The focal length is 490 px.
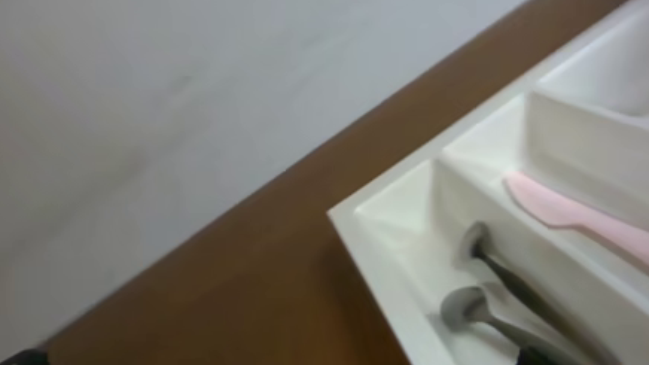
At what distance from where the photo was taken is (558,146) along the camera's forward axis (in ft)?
1.16

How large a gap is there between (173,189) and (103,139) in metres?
0.10

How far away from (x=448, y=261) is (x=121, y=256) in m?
0.46

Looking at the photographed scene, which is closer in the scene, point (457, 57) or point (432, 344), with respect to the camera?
point (432, 344)

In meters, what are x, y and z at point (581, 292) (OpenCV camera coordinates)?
(0.122, 0.053, 0.237)

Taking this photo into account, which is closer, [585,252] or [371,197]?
[585,252]

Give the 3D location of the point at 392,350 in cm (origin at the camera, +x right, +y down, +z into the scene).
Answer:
(4.3, 10.8, 31.1)

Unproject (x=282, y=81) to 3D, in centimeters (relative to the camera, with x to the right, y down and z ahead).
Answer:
(-5.3, -12.2, 59.0)

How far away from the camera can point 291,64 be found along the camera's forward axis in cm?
58.6

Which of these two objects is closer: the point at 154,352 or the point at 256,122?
the point at 154,352

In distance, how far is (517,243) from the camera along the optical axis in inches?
11.34

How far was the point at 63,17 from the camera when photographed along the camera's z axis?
0.52 metres

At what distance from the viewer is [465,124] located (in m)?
0.38

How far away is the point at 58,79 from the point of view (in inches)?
21.24

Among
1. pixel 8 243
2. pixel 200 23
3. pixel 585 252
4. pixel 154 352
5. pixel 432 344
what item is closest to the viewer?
pixel 432 344

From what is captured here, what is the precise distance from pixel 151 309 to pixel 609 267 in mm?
454

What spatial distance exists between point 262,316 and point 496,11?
46.2 centimetres

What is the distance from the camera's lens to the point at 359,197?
38.2 cm

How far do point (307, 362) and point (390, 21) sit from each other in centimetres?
41.6

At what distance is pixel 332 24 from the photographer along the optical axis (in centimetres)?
57.9

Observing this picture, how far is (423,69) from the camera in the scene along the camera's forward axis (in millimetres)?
620

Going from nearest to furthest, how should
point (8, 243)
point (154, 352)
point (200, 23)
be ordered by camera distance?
point (154, 352) < point (200, 23) < point (8, 243)

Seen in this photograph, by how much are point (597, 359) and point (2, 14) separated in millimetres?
617
